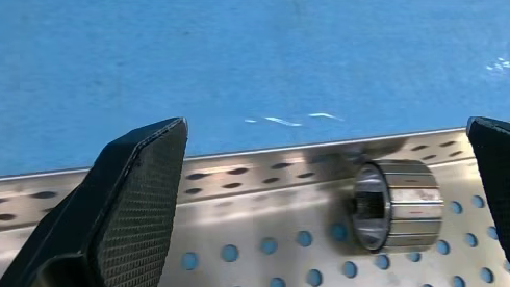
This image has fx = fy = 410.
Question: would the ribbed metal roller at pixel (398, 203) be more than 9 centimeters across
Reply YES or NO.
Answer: NO.

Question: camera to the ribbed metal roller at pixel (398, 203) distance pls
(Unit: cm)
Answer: 14.2 centimeters.

